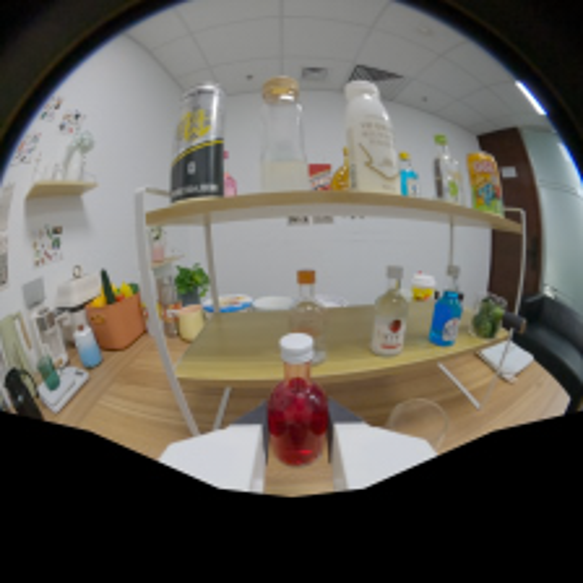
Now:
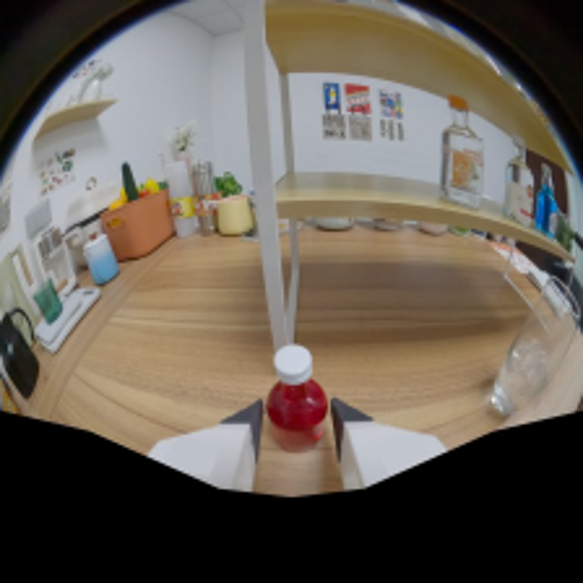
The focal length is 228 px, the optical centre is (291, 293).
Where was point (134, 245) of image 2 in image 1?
[113, 339]
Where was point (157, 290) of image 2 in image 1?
[132, 385]
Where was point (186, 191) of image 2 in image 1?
[153, 298]
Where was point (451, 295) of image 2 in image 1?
[358, 396]
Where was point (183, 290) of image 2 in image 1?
[150, 389]
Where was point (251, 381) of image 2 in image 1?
hidden
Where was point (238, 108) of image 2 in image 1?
hidden
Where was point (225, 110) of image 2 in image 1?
hidden
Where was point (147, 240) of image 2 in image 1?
[123, 337]
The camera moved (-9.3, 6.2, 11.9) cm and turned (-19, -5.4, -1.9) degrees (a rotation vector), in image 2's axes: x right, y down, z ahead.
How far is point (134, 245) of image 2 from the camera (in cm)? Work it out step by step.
In image 1: (113, 339)
Lens distortion: too large to triangulate
Depth by eye ~ 46.3 cm
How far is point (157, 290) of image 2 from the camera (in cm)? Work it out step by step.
In image 1: (132, 385)
Lens distortion: too large to triangulate
Depth by eye ~ 35.4 cm
